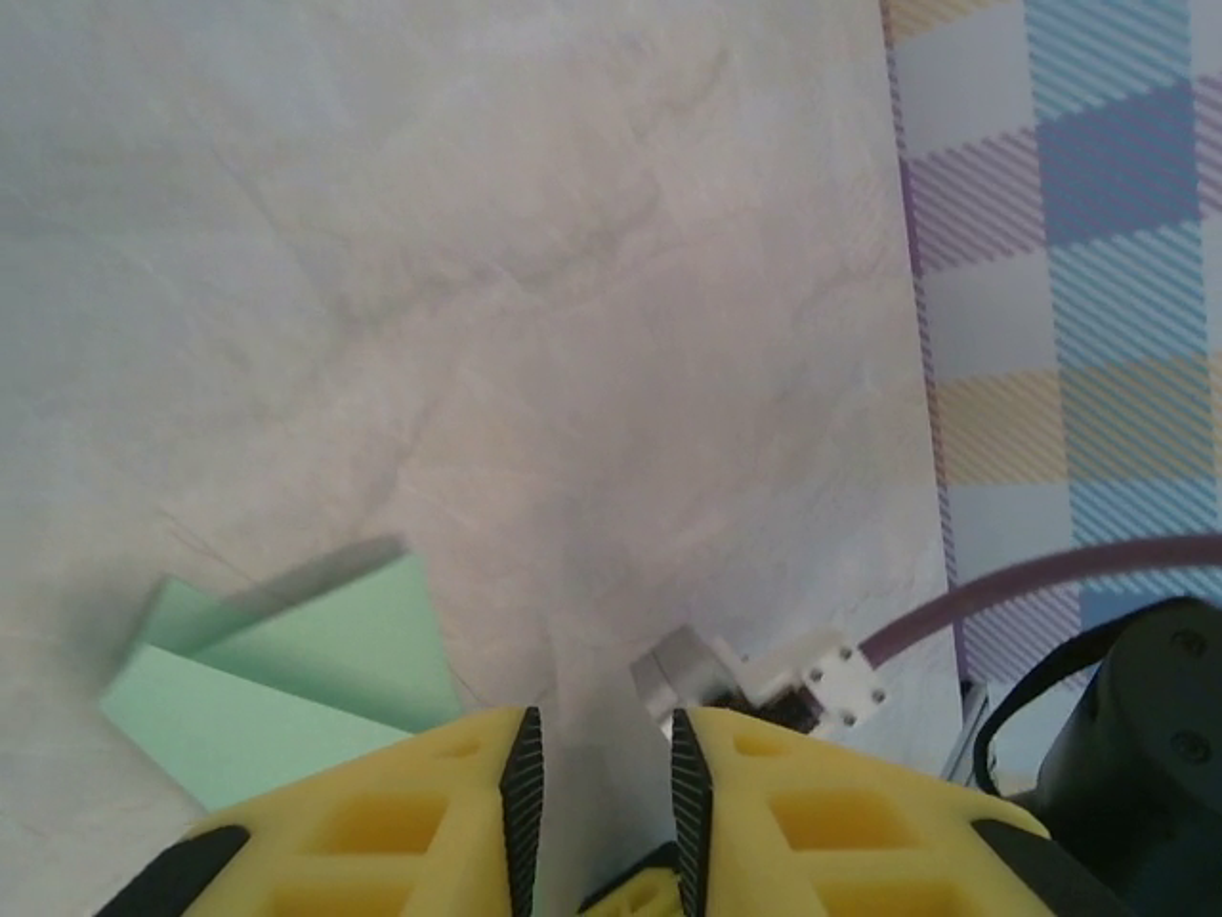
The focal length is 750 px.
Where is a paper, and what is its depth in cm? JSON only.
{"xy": [243, 702], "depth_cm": 15.8}
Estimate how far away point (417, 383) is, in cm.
19.6
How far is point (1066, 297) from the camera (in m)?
0.53
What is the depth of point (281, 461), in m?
0.17
